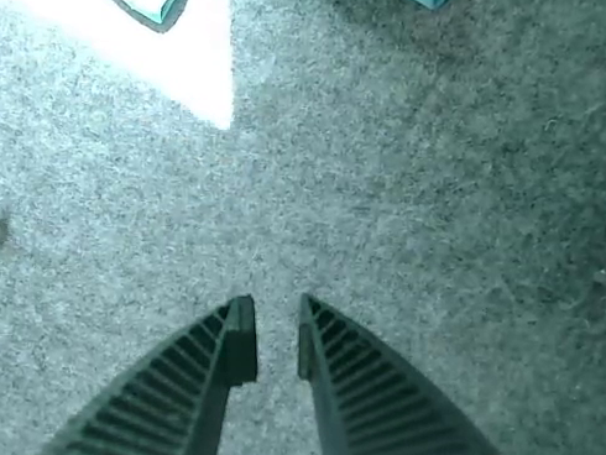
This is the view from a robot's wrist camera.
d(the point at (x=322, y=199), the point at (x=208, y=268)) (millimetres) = 59
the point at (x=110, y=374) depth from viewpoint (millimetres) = 255
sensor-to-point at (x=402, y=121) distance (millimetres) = 238
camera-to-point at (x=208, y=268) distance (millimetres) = 249
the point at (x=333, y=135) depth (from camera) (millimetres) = 240
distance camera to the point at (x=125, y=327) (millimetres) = 253
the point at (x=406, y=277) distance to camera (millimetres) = 243
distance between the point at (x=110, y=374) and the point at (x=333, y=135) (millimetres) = 148
